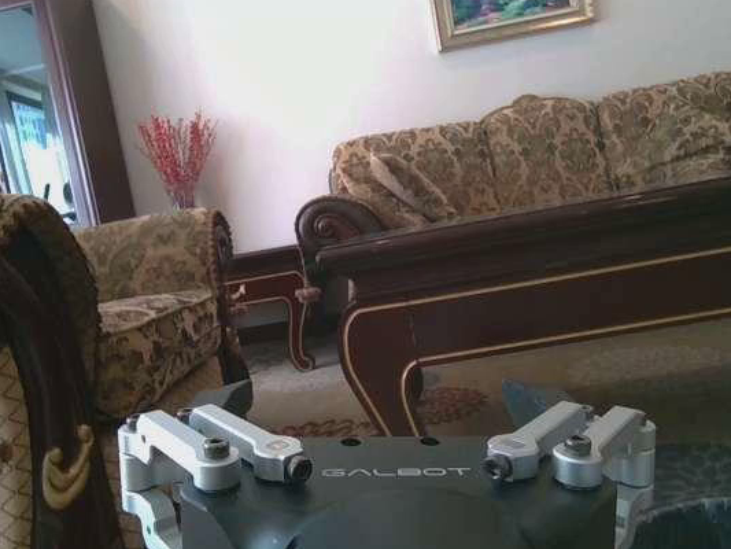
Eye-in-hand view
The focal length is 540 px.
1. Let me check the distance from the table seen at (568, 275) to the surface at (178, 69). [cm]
263.4 cm
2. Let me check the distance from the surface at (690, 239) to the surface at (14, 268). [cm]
92.8 cm
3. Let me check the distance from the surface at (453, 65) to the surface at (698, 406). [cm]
209.3 cm
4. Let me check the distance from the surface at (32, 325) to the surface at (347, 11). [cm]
253.7 cm
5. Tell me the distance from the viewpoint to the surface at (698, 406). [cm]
122.8 cm
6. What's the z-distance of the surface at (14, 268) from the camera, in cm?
65.2 cm
